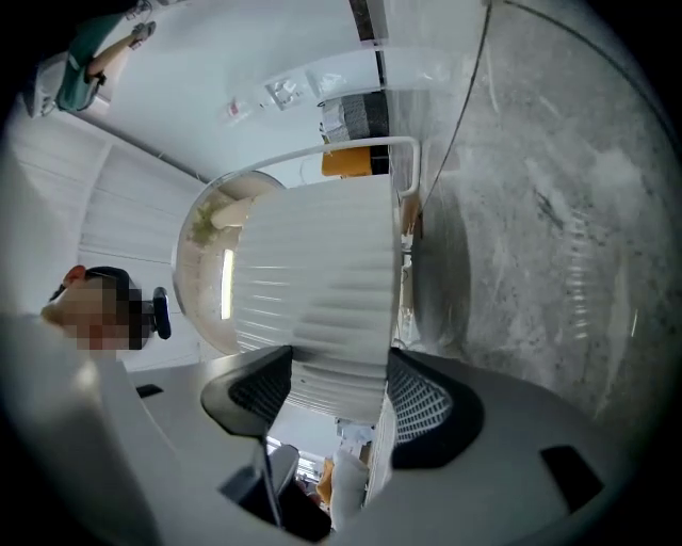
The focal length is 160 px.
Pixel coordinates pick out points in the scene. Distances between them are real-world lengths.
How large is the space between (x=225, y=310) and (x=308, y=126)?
5.979 ft

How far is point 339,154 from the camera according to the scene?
1116 mm

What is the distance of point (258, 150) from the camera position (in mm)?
1572

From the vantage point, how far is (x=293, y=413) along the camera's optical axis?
11.814 ft

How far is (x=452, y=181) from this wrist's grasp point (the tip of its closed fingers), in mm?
170

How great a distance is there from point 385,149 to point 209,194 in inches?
51.80

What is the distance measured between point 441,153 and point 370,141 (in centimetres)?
13.3

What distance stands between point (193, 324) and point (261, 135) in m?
2.02

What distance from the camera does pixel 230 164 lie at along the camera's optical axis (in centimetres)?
174.1

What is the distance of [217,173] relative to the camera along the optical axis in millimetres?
1869

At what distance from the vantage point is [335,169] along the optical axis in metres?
1.14

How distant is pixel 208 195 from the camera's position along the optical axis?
0.28m

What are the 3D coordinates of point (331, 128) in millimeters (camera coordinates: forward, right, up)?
(806, -53, 893)

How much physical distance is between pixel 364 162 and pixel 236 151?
1.69 m

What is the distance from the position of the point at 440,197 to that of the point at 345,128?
1.06m

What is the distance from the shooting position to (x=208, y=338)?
0.29 meters

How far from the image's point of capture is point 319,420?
3418 millimetres

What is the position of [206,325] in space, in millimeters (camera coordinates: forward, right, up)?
(297, -307, -122)

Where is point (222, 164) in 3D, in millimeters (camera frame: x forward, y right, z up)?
(1702, -1648, 1501)
